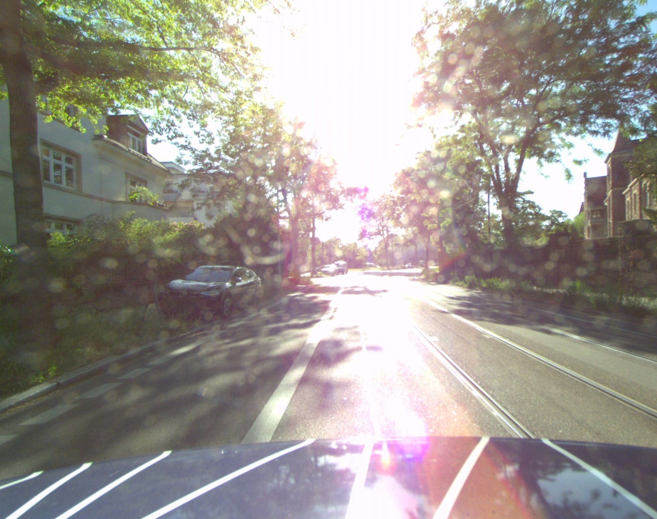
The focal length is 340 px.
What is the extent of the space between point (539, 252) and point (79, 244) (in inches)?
811

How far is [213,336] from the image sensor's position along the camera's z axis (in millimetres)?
9041

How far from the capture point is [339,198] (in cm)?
3895

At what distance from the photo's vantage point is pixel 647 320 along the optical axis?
7.33 meters

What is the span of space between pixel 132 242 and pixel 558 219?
7994cm

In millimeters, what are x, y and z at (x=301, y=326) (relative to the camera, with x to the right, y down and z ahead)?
(-665, 1859, 9565)

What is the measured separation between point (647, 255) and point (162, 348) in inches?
597

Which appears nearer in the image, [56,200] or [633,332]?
[633,332]

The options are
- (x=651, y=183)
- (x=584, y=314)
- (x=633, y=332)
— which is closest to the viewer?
(x=633, y=332)

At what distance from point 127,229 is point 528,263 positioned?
22986 mm

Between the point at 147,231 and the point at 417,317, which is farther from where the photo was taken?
the point at 147,231

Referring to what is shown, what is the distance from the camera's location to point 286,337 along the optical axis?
828cm

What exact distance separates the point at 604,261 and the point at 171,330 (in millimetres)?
15759

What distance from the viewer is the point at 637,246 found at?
11.1 m

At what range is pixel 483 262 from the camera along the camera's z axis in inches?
1021

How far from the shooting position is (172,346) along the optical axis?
25.7ft

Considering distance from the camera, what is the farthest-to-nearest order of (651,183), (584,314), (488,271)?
(488,271) > (651,183) > (584,314)

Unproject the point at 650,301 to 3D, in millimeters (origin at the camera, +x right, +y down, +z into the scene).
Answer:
(7927, 1019, 7338)

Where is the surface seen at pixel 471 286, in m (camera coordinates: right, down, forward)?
(8.68, 1.61, 19.37)

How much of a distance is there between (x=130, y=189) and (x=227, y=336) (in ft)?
56.8

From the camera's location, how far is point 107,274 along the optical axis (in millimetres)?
12724

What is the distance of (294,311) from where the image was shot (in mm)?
12741

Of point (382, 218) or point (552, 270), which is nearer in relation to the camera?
point (552, 270)
